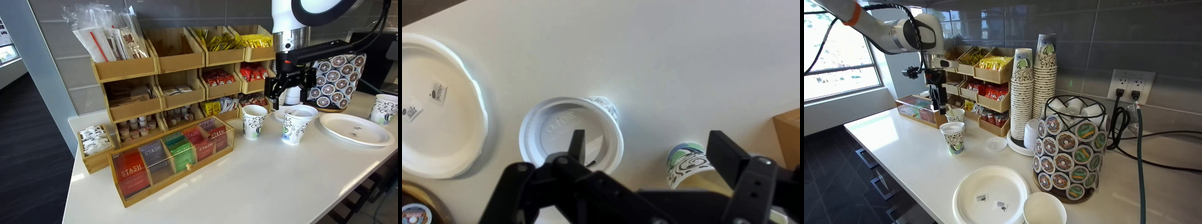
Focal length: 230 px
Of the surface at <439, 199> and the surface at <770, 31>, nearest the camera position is the surface at <770, 31>.
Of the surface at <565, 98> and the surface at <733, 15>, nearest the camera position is the surface at <565, 98>.
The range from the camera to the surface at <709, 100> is thirty centimetres.
